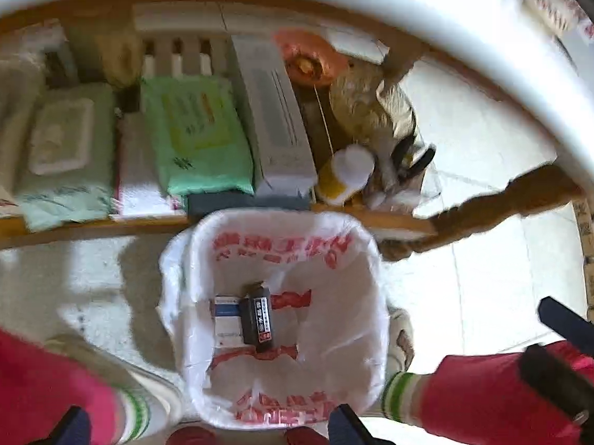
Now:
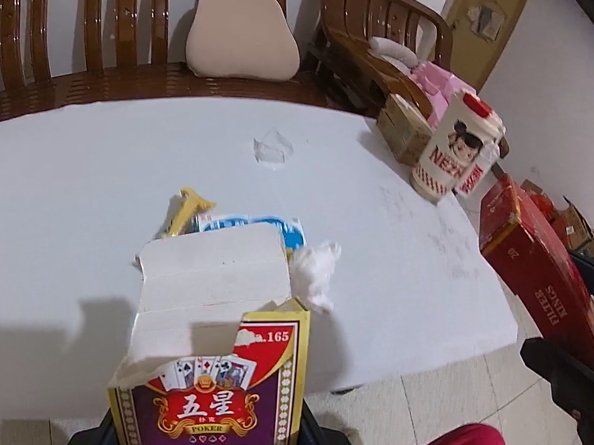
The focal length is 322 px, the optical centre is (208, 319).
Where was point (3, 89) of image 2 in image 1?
out of view
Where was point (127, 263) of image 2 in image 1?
out of view
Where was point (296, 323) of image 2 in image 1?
moved
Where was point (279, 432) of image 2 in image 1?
moved
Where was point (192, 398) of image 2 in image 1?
moved
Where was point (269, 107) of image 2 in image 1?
out of view
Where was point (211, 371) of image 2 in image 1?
moved
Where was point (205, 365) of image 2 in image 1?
moved
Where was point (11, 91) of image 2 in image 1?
out of view
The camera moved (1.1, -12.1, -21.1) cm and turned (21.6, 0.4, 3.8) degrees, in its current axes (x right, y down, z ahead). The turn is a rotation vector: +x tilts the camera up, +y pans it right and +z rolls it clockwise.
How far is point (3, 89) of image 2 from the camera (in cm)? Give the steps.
In image 1: out of view, so can't triangulate
Depth ≈ 84.7 cm
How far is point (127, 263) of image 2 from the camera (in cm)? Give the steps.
In image 1: out of view, so can't triangulate
Depth ≈ 29.8 cm
